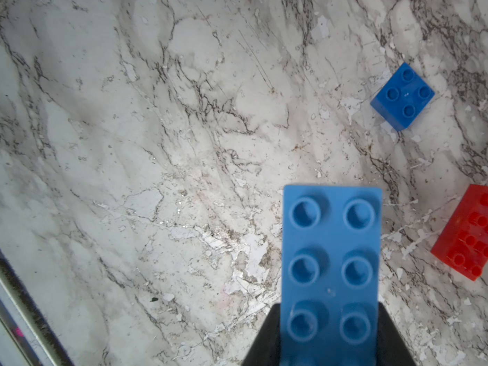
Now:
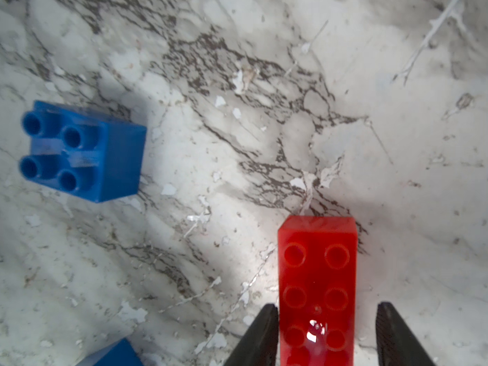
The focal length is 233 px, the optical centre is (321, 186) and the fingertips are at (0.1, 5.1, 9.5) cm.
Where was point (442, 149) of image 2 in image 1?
out of view
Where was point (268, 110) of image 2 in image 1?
out of view
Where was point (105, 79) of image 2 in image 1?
[415, 64]
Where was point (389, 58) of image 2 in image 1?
out of view
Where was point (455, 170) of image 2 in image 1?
out of view
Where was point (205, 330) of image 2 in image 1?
[392, 226]
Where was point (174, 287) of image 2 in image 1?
[388, 194]
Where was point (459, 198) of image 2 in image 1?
out of view
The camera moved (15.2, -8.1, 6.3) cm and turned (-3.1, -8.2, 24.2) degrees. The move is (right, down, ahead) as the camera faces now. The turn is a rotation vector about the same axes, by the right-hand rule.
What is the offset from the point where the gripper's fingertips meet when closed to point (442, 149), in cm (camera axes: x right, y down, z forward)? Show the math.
Same point in image 1: out of view, so can't triangulate
Depth by eye ≈ 10.1 cm
Right of the camera = (x − centre x) × depth ÷ focal length = (442 − 321) × 10.1 ÷ 233 = 5.2 cm
Down from the camera = (y − centre y) × depth ÷ focal length = (149 − 186) × 10.1 ÷ 233 = -1.6 cm
From the fingertips = (right, down, depth) − fingertips = (5.2, -1.6, 10.1) − (0.1, 5.1, 9.5) = (5.1, -6.7, 0.6) cm
If I closed now, would that point be between the fingertips? no
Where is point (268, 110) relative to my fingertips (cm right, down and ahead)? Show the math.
Same point in image 1: out of view, so can't triangulate
Depth by eye ≈ 10.4 cm
Right of the camera ≈ -2.4 cm
Down from the camera ≈ -3.2 cm
From the fingertips = (right, down, depth) − fingertips = (-2.4, -3.2, 10.4) − (0.1, 5.1, 9.5) = (-2.5, -8.3, 0.9) cm
If I closed now, would that point be between the fingertips? no
